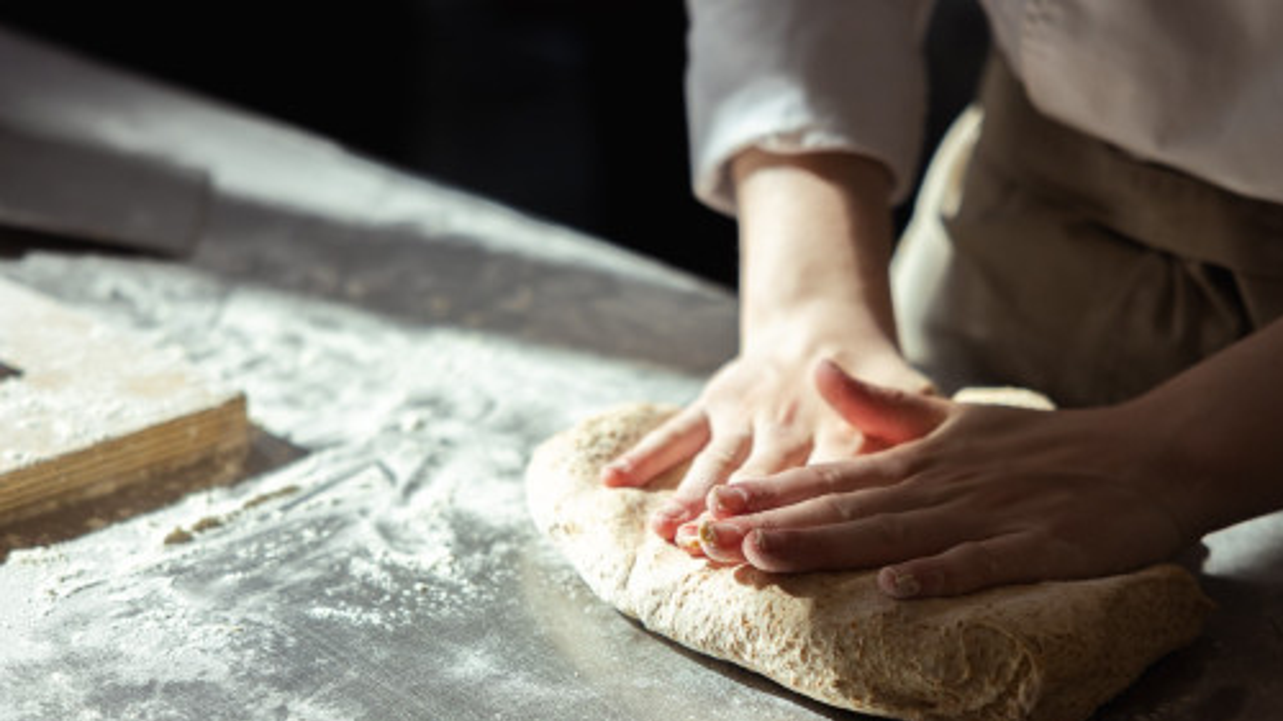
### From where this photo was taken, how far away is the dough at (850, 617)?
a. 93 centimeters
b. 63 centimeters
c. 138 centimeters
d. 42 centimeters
a

